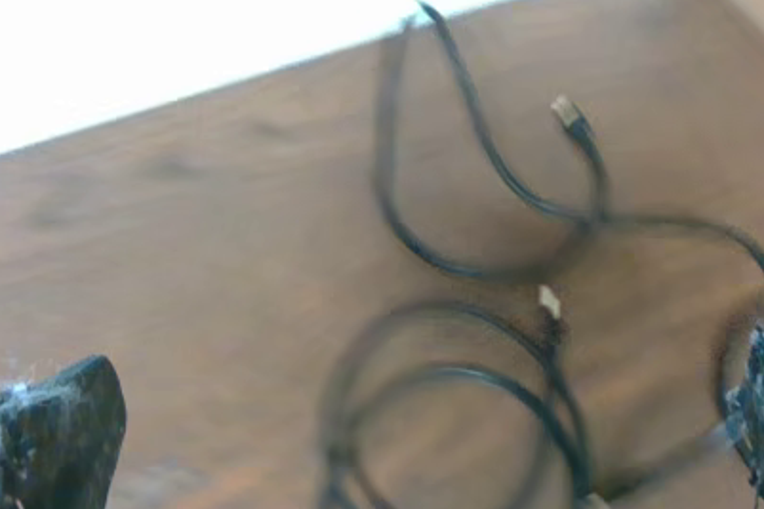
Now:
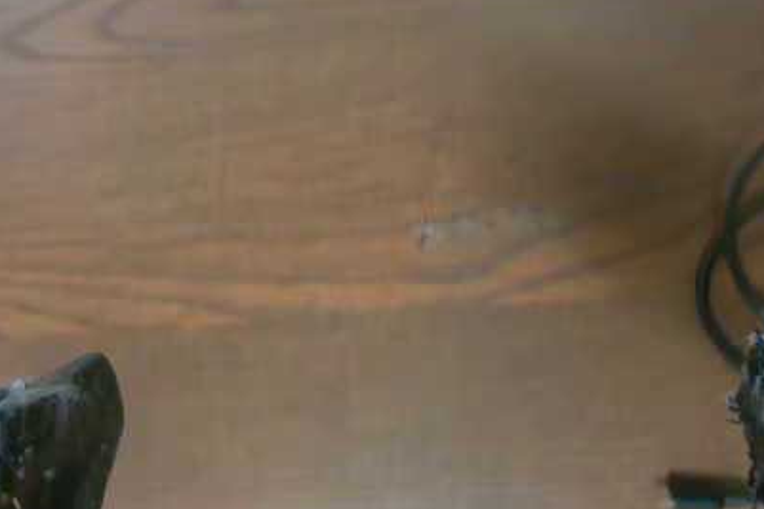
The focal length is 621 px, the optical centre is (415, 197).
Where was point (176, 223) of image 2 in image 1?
out of view
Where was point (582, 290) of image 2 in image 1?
out of view
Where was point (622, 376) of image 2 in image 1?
out of view
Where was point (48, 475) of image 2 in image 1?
on the gripper
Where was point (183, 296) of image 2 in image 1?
out of view
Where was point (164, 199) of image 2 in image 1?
out of view
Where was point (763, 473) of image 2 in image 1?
on the gripper
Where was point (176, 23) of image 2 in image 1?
out of view
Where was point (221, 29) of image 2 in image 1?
out of view
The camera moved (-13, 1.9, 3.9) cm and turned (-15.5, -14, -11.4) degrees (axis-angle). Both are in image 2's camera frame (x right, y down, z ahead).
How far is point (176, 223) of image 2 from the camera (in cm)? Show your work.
In image 1: out of view, so can't triangulate
Depth by eye: about 39.9 cm
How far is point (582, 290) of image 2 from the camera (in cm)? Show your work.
In image 1: out of view, so can't triangulate
Depth by eye: about 32.4 cm
